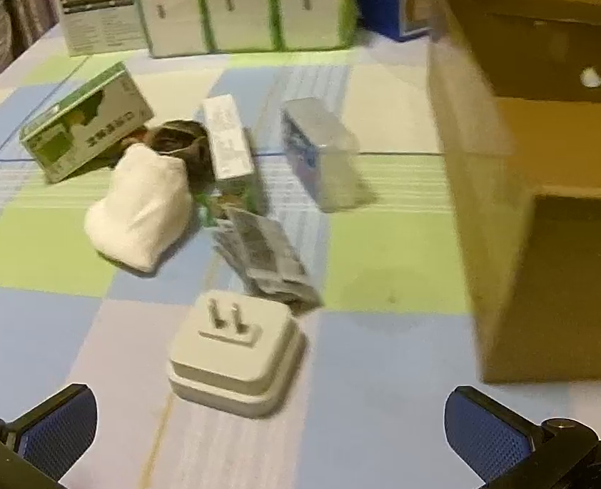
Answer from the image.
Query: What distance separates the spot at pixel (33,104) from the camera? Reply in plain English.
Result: In camera coordinates, the spot at pixel (33,104) has a depth of 58.4 centimeters.
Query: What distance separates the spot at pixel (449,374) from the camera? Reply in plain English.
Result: In camera coordinates, the spot at pixel (449,374) has a depth of 28.5 centimeters.
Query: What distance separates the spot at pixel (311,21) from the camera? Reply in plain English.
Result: In camera coordinates, the spot at pixel (311,21) has a depth of 58.7 centimeters.
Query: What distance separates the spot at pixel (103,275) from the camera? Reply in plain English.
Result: In camera coordinates, the spot at pixel (103,275) has a depth of 36.2 centimeters.
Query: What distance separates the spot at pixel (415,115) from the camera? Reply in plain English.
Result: In camera coordinates, the spot at pixel (415,115) has a depth of 49.2 centimeters.
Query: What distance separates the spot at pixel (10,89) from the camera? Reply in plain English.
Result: In camera coordinates, the spot at pixel (10,89) has a depth of 62.6 centimeters.
